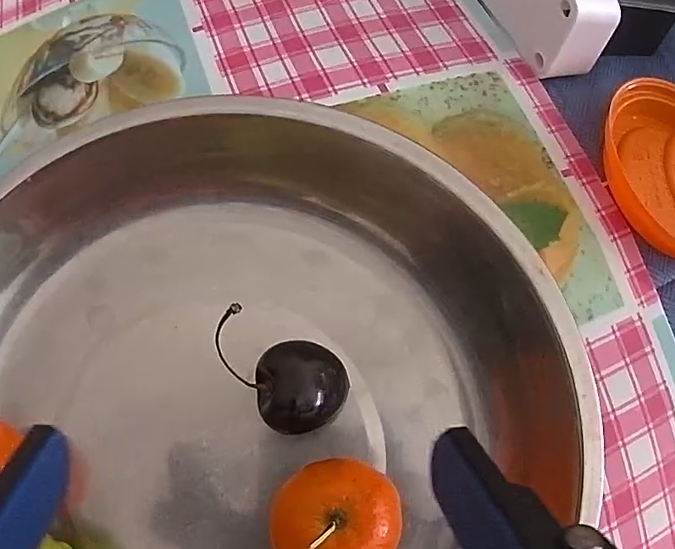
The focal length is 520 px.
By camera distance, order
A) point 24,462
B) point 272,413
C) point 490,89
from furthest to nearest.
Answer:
point 490,89
point 272,413
point 24,462

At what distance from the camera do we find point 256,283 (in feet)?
0.57

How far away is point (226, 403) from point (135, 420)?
0.03 m

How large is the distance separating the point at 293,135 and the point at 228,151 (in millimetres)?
24

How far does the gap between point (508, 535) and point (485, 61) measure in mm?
199

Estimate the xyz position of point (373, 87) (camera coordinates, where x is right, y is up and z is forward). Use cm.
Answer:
(1.7, 7.7, 20.6)

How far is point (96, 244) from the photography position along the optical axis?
6.85 inches

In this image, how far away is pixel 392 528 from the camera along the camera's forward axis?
0.413 ft

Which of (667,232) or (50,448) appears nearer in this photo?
(50,448)

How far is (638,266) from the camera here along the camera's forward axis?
18.3cm

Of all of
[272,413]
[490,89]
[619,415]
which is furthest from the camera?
[490,89]

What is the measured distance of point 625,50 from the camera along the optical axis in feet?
0.72

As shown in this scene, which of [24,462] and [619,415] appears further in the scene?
[619,415]

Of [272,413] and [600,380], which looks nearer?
[272,413]

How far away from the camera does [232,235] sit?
0.584 ft

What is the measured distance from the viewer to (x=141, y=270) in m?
0.17

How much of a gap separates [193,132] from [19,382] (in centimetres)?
10.9

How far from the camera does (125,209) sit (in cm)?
17.4

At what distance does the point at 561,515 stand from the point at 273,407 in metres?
0.09

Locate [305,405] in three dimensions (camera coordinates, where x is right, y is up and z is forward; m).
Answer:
(-0.008, -0.036, 0.141)

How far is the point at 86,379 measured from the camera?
161mm

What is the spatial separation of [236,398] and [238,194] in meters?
0.07

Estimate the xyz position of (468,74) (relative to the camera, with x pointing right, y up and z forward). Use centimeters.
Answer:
(6.0, 8.6, 21.2)
